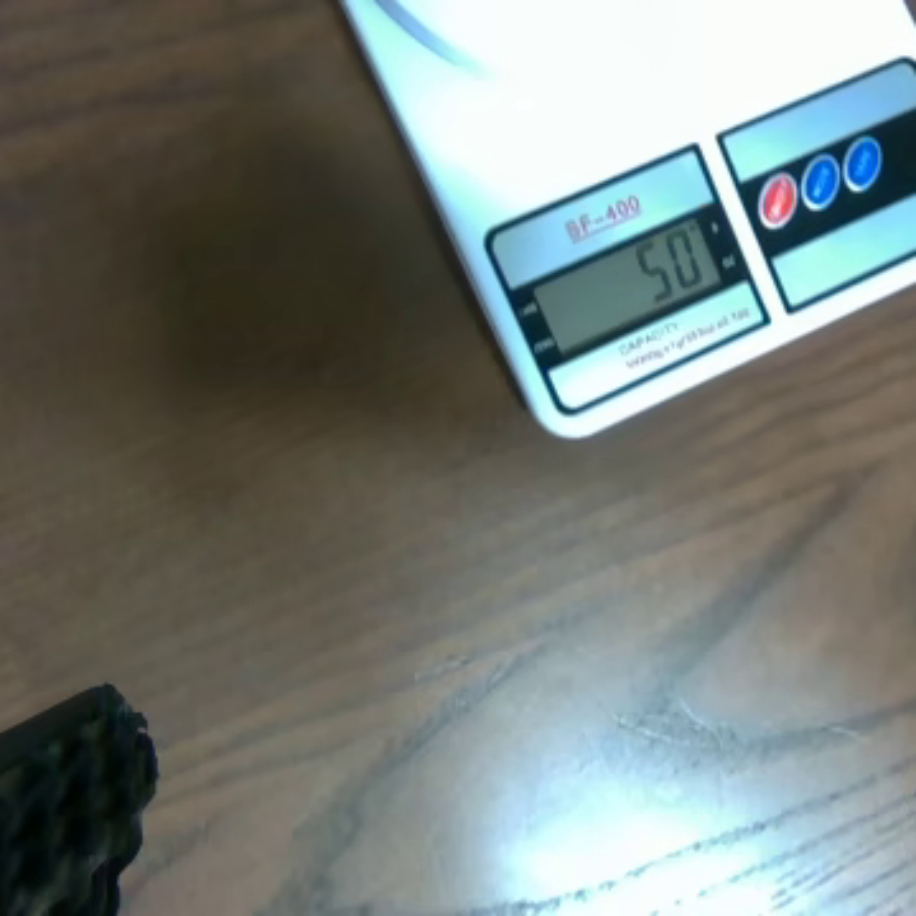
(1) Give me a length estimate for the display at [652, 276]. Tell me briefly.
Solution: 50mm end to end.
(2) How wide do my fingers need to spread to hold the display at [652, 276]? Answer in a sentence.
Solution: It's about 20mm across.
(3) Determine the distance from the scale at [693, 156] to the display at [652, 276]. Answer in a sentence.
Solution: I get 36mm.
